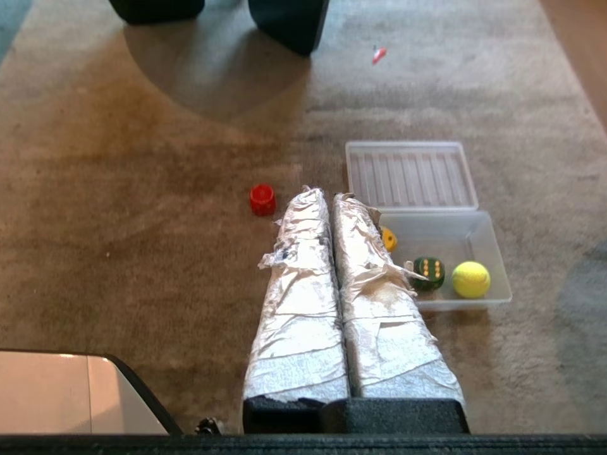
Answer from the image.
Query: Say the depth of the spot at (595, 70). (in cm) A rough figure will do.
Result: 113 centimeters.
Query: Can you tell how far the red die at (263, 200) is from the camera, in cm? A rough figure will do.
Result: 84 centimeters.
Query: Which is nearest the camera out of the spot at (434, 264) and the spot at (576, 18)?
Result: The spot at (434, 264).
Query: how far away is the spot at (165, 66) from the camera in this shot
(in cm) A rough figure will do.
Result: 107 centimeters.
Query: distance the spot at (407, 32) and the red die at (263, 200)
(in cm) A rough figure will do.
Result: 72 centimeters.
Query: Give the depth of the spot at (587, 320) relative to the camera. (in cm) A rough figure will do.
Result: 78 centimeters.
